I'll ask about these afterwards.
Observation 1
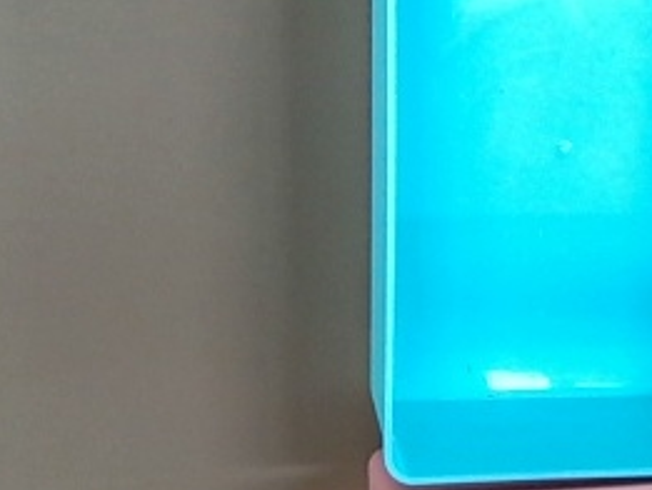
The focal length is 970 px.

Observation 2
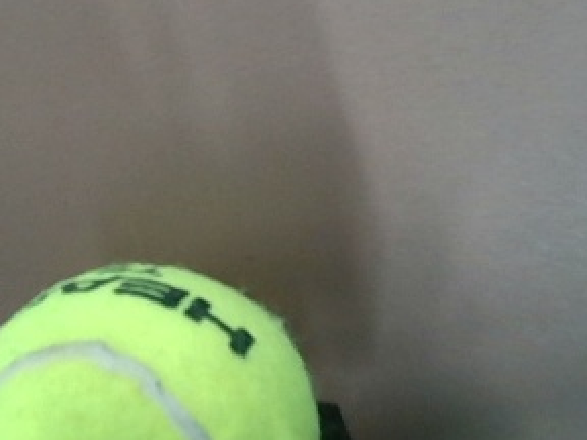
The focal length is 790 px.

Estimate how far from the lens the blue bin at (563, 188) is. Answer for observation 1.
~57.9 centimetres.
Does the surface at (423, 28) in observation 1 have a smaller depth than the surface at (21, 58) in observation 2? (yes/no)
No.
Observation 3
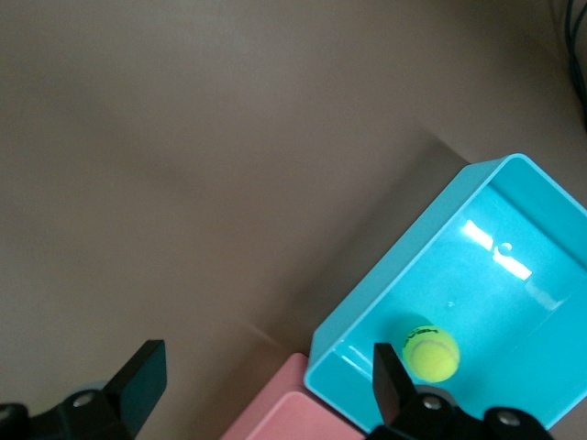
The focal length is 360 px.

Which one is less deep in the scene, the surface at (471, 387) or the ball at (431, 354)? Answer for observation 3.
The ball at (431, 354).
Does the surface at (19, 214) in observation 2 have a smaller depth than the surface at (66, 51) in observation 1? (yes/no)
Yes.
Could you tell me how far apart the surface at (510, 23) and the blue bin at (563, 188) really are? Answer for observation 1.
~10.0 centimetres.
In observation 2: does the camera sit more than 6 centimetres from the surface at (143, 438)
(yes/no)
Yes.
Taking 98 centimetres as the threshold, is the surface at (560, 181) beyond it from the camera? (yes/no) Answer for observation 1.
No.
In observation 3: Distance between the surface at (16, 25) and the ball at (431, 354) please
~61.8 centimetres.
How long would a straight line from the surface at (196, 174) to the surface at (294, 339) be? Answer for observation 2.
~3.9 centimetres.
